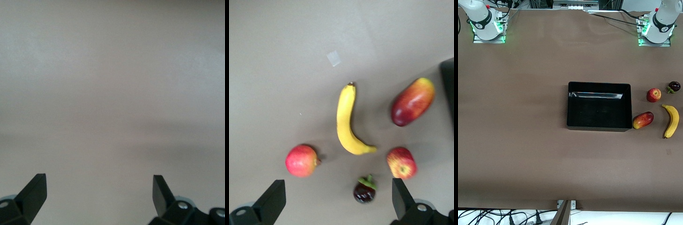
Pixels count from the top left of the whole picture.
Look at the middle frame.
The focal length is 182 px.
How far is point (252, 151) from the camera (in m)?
0.502
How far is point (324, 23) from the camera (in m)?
0.391
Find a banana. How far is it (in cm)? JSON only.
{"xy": [348, 123], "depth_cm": 43.9}
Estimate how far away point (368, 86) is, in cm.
43.2
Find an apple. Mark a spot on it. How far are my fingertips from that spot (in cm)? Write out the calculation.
Where the fingertips would meet: pixel (340, 183), depth ≈ 16.4 cm
Apple: pixel (402, 162), depth ≈ 42.6 cm
Forward = object depth - fingertip depth = 42.6 - 16.4 = 26.2 cm
Right of the fingertips ≈ 13.0 cm
Down from the fingertips ≈ 5.0 cm
Total distance = √(forward² + right² + down²) = √(26.2² + 13.0² + 5.0²) = 29.7 cm
